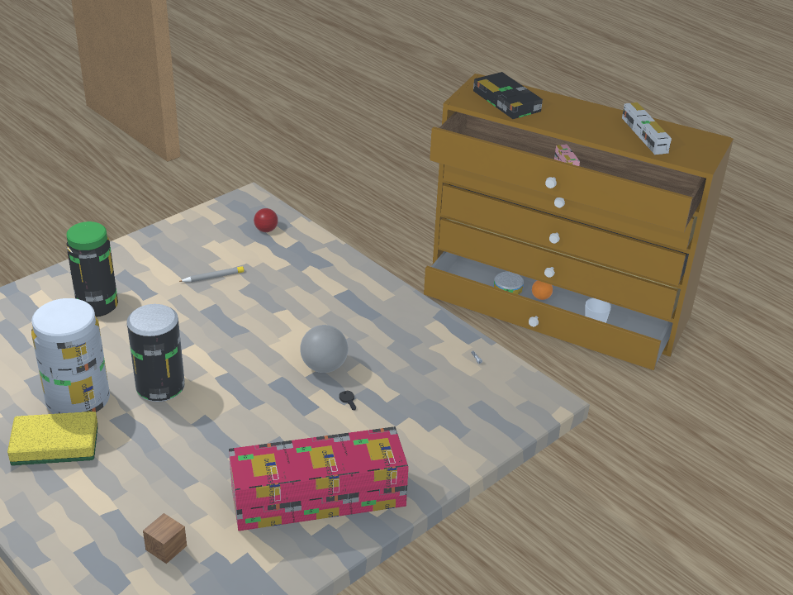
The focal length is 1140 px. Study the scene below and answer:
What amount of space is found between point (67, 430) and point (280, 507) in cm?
31.0

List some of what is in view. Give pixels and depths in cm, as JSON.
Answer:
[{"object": "can", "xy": [156, 352], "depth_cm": 147.7}, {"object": "pen", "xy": [214, 274], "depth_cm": 175.6}]

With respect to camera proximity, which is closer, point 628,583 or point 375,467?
point 375,467

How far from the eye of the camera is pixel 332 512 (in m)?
1.37

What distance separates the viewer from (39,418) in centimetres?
146.3

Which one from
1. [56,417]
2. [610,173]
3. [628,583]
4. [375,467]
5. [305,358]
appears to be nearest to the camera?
[375,467]

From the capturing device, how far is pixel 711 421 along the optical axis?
290.1 cm

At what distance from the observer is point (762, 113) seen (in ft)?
14.00

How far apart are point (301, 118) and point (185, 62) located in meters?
0.65

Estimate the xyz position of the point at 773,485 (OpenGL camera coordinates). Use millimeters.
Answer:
(906, -451, -2727)

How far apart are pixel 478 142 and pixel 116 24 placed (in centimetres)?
148.1

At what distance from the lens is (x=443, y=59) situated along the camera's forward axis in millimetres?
4543

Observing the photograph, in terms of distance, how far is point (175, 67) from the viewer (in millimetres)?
4405

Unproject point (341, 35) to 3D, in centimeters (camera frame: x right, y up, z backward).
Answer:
(-22.7, 108.5, -469.7)

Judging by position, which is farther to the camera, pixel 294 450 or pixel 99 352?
pixel 99 352

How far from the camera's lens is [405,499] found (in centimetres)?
139.0

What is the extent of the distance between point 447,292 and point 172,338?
1791 mm

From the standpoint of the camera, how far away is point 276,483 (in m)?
1.33
